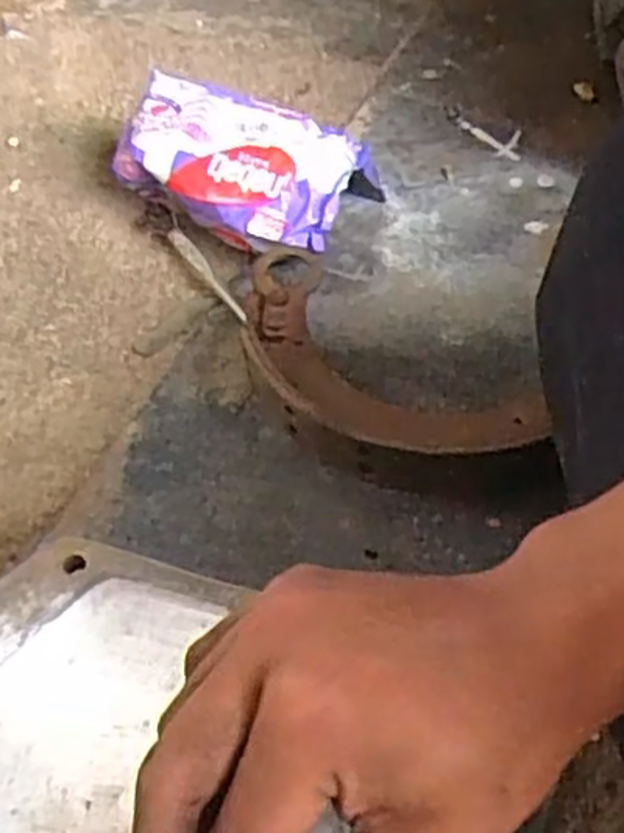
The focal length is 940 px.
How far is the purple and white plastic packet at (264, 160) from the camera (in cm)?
63.1
